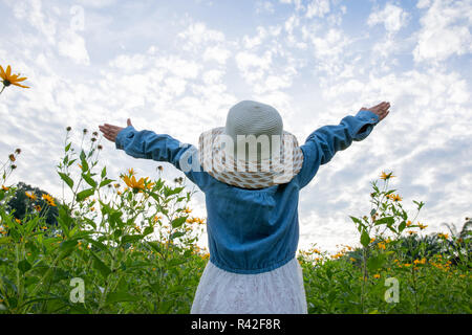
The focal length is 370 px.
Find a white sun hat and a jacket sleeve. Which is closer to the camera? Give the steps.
White sun hat: pixel (251, 148), depth ≈ 119.5 cm
Jacket sleeve: pixel (163, 152), depth ≈ 136.6 cm
Compare the depths: 119.5 < 136.6
Answer: white sun hat
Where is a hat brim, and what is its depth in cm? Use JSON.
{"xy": [249, 168], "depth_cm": 121.5}
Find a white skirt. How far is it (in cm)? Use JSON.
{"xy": [251, 291], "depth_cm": 118.6}
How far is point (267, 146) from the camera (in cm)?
120.7
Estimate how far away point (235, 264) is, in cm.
121.8
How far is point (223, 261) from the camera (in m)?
1.239
